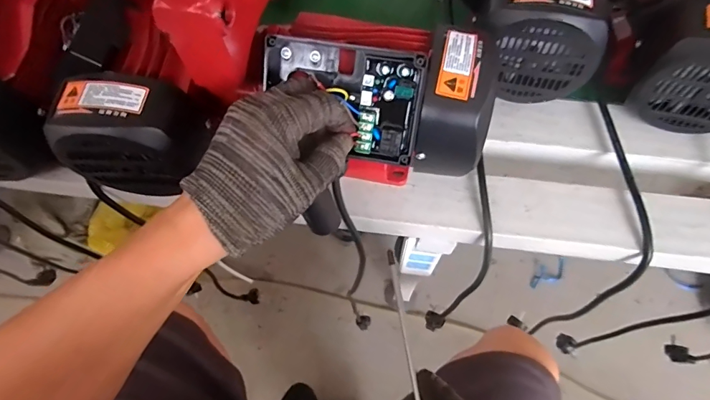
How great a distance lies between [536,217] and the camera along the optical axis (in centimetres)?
39.8

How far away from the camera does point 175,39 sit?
275mm

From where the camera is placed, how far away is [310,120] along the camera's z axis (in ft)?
0.916

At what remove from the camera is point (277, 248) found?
3.640 feet

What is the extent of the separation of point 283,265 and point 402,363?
389 millimetres

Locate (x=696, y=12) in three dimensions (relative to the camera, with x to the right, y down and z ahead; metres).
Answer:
(0.286, -0.157, 0.339)

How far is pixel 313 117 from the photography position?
280 millimetres

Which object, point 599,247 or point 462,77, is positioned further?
point 599,247

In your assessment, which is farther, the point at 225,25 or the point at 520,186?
the point at 520,186

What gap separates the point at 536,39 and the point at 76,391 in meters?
0.435

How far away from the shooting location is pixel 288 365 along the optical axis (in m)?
1.079

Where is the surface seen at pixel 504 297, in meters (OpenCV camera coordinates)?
(0.391, 0.253, 1.090)

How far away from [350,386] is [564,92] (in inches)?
34.28

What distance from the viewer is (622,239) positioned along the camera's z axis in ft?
1.257

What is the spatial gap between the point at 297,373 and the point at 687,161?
94.3 centimetres

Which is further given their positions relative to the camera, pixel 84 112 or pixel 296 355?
pixel 296 355

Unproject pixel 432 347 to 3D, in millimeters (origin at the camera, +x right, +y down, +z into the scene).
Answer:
(194, 369, 1056)

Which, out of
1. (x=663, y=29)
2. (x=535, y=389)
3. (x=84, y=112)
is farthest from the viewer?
(x=535, y=389)

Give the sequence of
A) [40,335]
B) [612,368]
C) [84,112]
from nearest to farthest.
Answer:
[40,335]
[84,112]
[612,368]

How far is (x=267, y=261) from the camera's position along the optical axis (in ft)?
3.641

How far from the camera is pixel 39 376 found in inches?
10.21

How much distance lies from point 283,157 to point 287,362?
932mm

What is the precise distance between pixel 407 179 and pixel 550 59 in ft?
0.563
